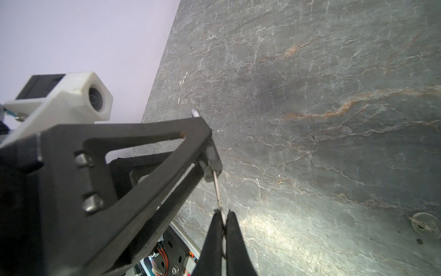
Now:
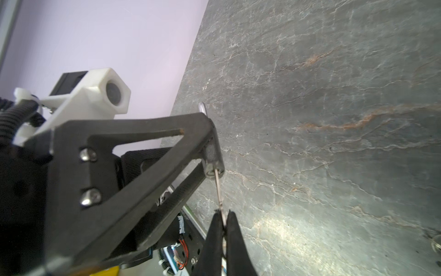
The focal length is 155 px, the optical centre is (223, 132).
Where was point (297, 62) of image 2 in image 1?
[277, 53]
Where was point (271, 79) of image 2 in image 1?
[252, 70]
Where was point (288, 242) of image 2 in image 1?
[275, 237]
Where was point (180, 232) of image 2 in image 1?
[159, 240]
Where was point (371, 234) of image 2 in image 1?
[356, 220]
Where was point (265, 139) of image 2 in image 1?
[248, 132]
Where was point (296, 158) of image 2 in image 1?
[280, 149]
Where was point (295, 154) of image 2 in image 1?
[279, 146]
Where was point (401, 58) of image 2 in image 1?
[374, 47]
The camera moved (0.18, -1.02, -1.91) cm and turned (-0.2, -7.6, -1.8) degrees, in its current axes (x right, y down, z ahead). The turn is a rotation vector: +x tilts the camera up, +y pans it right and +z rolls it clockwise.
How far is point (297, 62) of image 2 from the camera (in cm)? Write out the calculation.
Same point in image 1: (277, 53)
Lens distortion: small, but non-square pixels can throw off triangulation
Estimated depth ≈ 26.1 cm
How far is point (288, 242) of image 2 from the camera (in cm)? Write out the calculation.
Same point in image 1: (275, 237)
Lens distortion: small, but non-square pixels can throw off triangulation
Estimated depth ≈ 21.4 cm
